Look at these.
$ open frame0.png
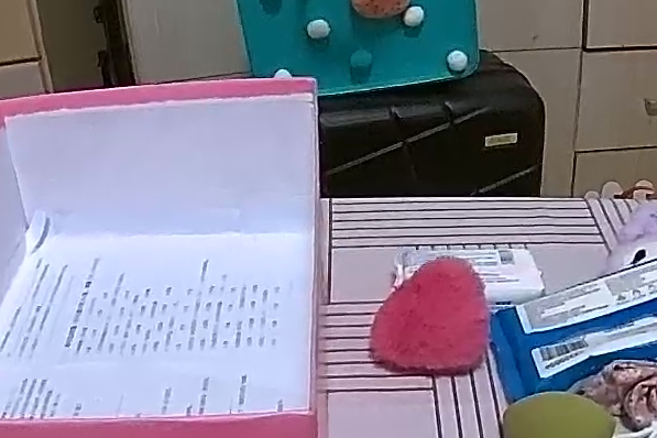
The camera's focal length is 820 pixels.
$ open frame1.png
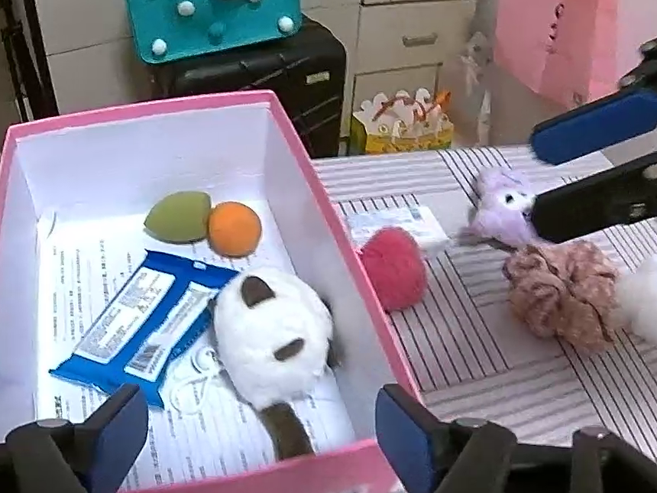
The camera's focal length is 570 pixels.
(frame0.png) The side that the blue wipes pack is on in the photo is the right.
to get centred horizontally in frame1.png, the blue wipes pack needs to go right.
